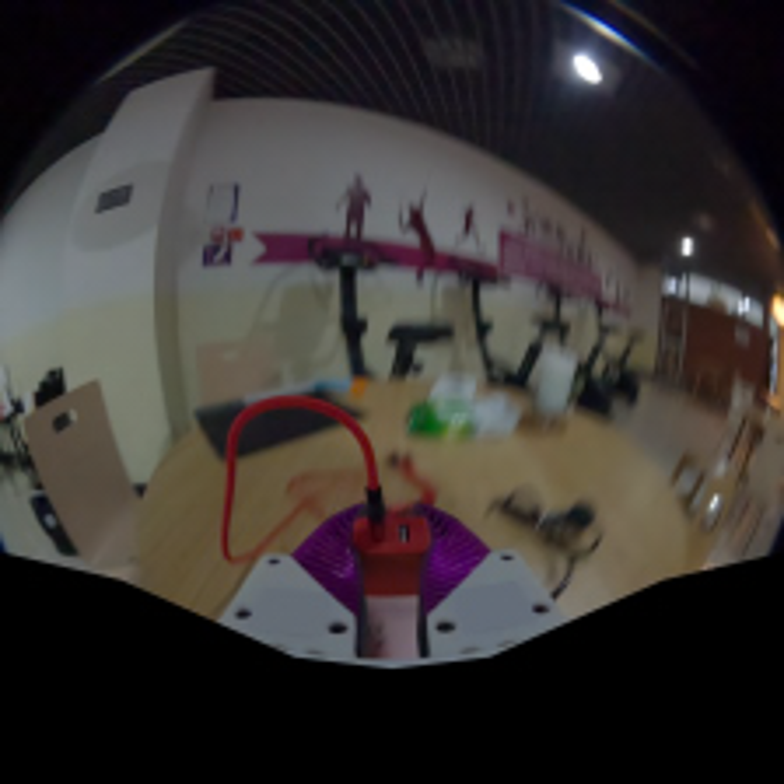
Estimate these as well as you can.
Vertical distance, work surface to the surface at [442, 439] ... 0 centimetres.
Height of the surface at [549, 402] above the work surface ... 5 centimetres.
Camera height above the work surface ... 24 centimetres.
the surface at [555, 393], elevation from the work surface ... 8 centimetres.
